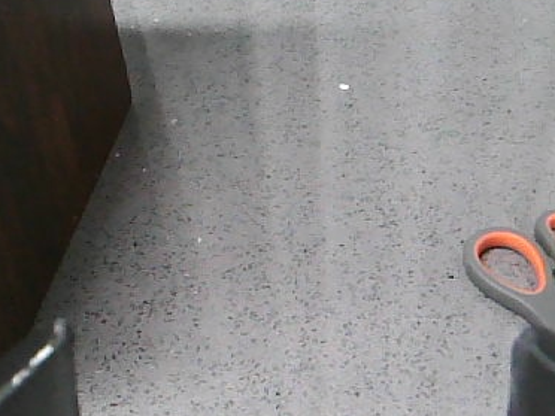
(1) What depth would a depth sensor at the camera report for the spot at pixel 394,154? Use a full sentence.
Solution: From where the picture was taken, the spot at pixel 394,154 is about 45 centimetres away.
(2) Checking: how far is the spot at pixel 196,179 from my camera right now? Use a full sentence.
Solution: The camera sees the spot at pixel 196,179 at a depth of 44 centimetres.
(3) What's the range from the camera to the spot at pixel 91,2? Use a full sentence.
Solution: The spot at pixel 91,2 lies at roughly 41 centimetres from the camera.
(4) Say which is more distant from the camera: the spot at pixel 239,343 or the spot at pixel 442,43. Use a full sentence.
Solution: Comparing the spot at pixel 442,43 and the spot at pixel 239,343, the more distant object is the spot at pixel 442,43.
